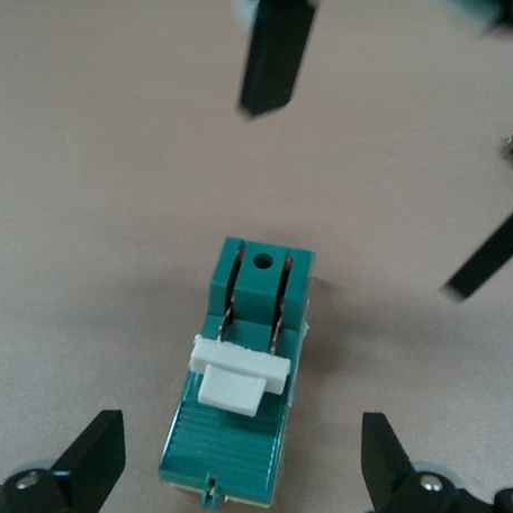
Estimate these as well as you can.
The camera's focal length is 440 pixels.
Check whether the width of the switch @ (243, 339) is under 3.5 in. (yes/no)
yes

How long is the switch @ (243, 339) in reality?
approximately 4.2 in

